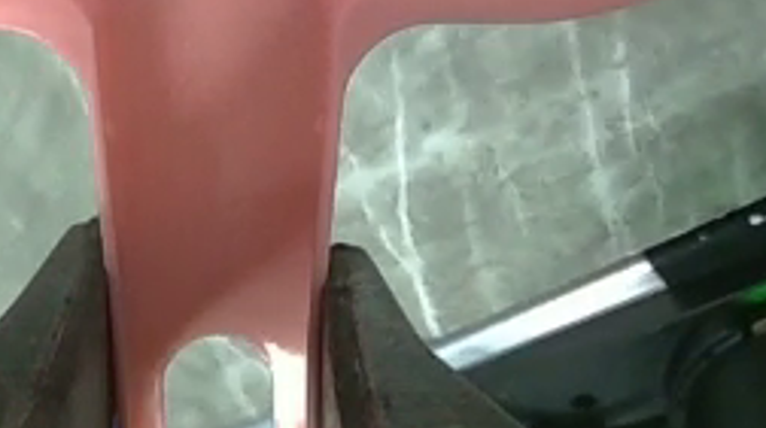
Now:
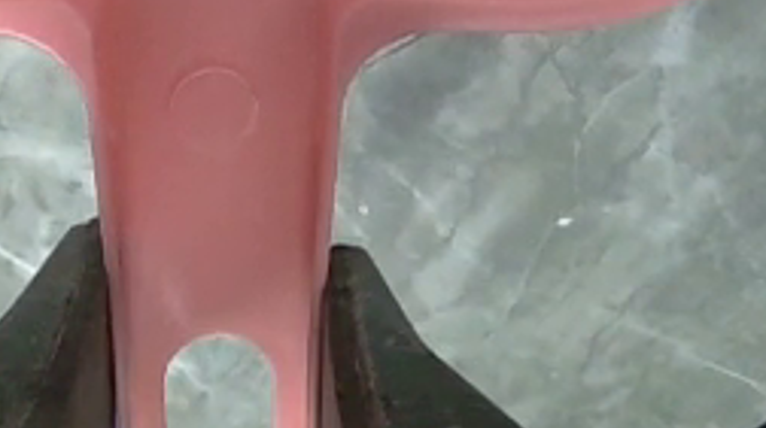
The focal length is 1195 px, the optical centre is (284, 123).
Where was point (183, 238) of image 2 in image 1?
moved
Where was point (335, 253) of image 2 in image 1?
on the gripper
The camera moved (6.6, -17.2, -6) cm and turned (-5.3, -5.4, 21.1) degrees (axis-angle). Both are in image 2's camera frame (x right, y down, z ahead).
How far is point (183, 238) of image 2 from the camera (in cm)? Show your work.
Match in image 1: it moved, so can't triangulate
Depth by eye: about 12.9 cm
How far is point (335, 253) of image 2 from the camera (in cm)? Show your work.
Match in image 1: it moves with the camera, so can't triangulate
Depth by eye: about 13.7 cm
